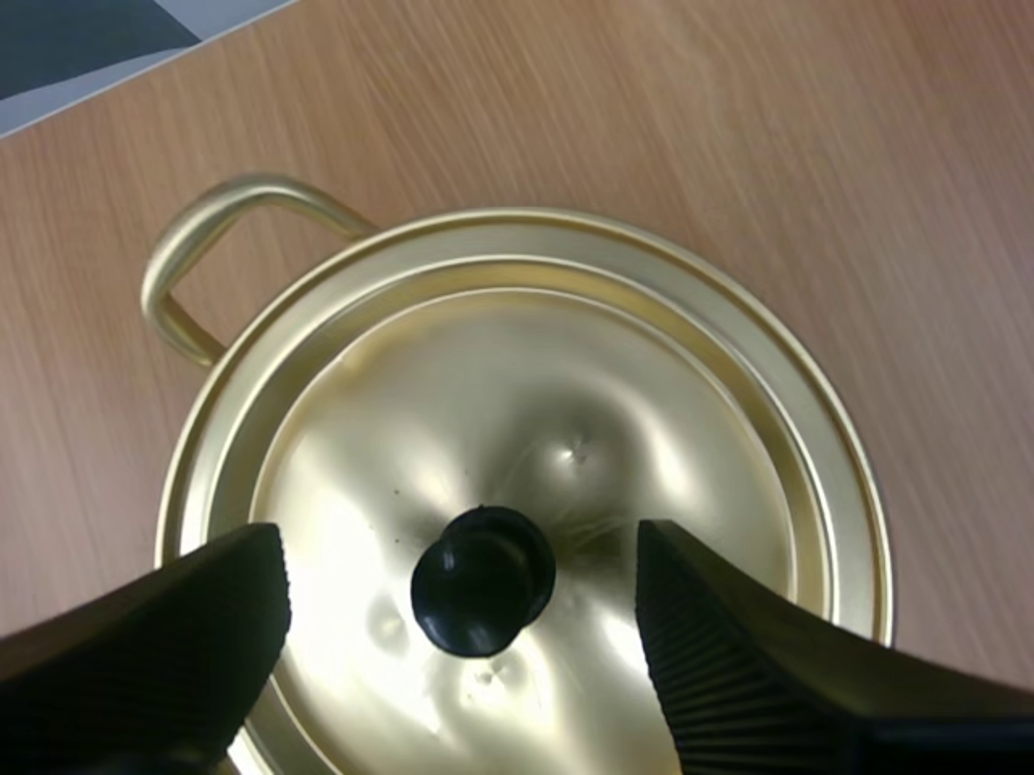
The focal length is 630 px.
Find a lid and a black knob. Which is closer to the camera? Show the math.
Lid: at (554, 367), depth ≈ 15.5 cm
Black knob: at (482, 580), depth ≈ 11.8 cm
Comparison: 11.8 < 15.5
Answer: black knob
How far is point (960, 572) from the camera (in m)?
0.195
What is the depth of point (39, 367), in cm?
25.1
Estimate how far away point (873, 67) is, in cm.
20.6
